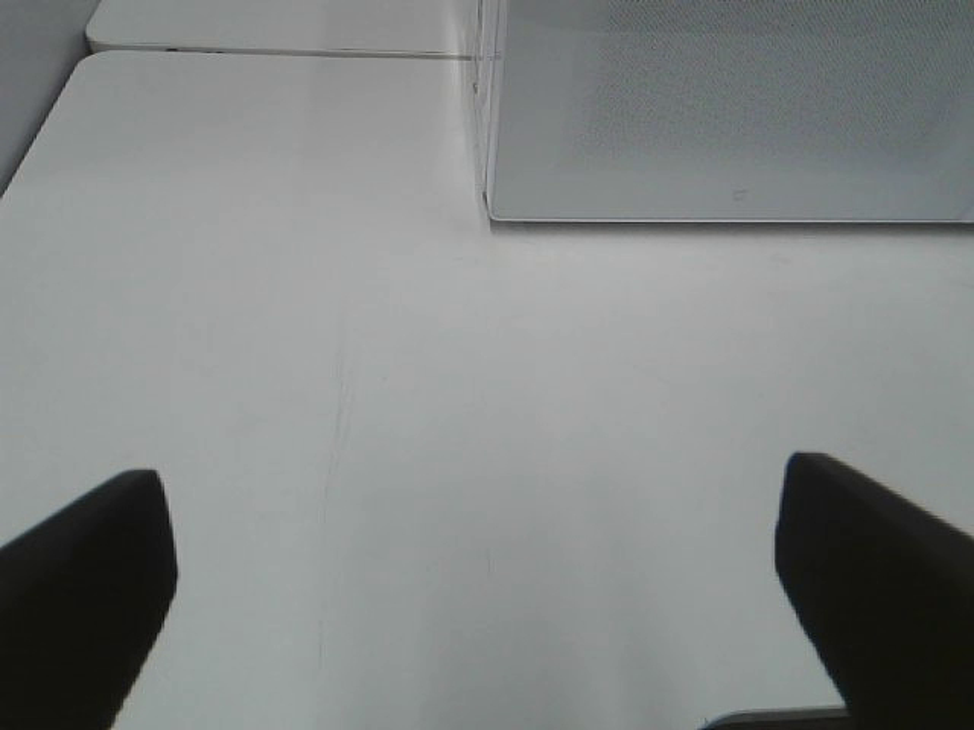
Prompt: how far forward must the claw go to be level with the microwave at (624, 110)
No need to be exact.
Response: ~41 cm

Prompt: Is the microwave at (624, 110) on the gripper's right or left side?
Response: Right

